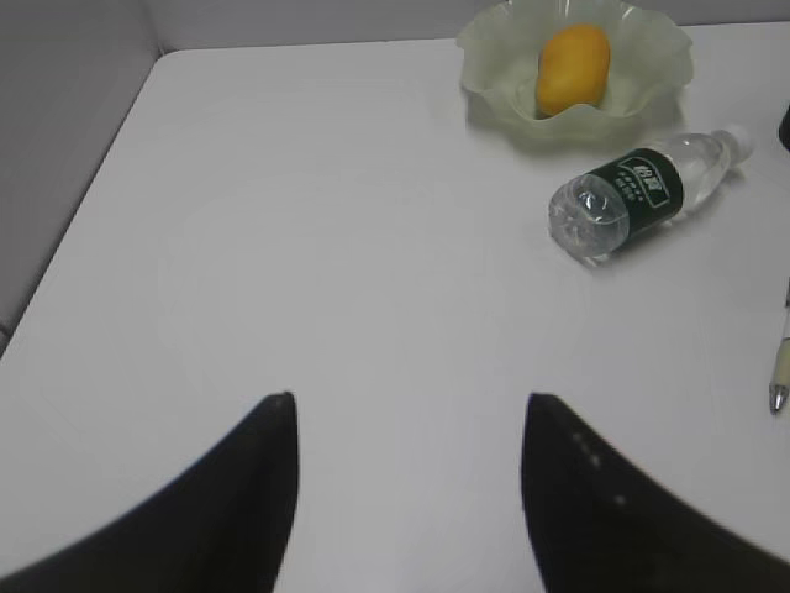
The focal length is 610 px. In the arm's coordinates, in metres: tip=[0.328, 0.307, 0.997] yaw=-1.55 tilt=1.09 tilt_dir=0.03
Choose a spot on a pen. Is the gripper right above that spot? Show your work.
Pen: at (780, 383)
Going straight down, the gripper lands: below the picture
Gap right in the picture ≈ 0.220 m
Gap up in the picture ≈ 0.140 m
Picture right, in the arm's axes = (cos(yaw), sin(yaw)) = (cos(-1.55), sin(-1.55)) = (0.021, -1.000)
Picture up, in the arm's axes = (-sin(yaw), cos(yaw)) = (1.000, 0.021)
Move = gap right × picture right + gap up × picture up = 0.220 × (0.021, -1.000) + 0.140 × (1.000, 0.021) = (0.145, -0.217) m
New position = tip + move = (0.328, 0.307) + (0.145, -0.217) = (0.473, 0.090) m
Length of the move = √(0.145² + (-0.217)²) = 0.261 m
Lined up (within 0.02 m)? 0.261 ≥ 0.02, so no
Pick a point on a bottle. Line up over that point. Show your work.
Bottle: at (662, 179)
Going straight down, the gripper lands: below the picture
Gap right in the picture ≈ 0.177 m
Gap up in the picture ≈ 0.278 m
Picture right, in the arm's axes = (cos(yaw), sin(yaw)) = (cos(-1.55), sin(-1.55)) = (0.021, -1.000)
Picture up, in the arm's axes = (-sin(yaw), cos(yaw)) = (1.000, 0.021)
Move = gap right × picture right + gap up × picture up = 0.177 × (0.021, -1.000) + 0.278 × (1.000, 0.021) = (0.282, -0.171) m
New position = tip + move = (0.328, 0.307) + (0.282, -0.171) = (0.610, 0.136) m
Length of the move = √(0.282² + (-0.171)²) = 0.330 m
Already lined up (within 0.02 m)? 0.330 ≥ 0.02, so no
